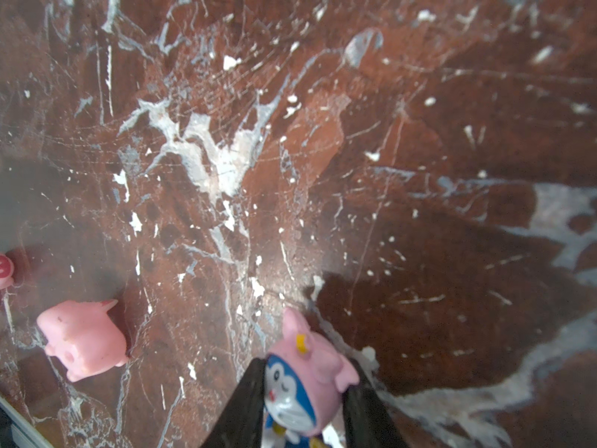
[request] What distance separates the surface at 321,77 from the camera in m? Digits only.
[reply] 0.087
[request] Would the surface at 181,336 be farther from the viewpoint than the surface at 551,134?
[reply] yes
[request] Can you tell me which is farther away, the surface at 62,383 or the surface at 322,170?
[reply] surface at 62,383
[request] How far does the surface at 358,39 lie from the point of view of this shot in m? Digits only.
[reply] 0.080
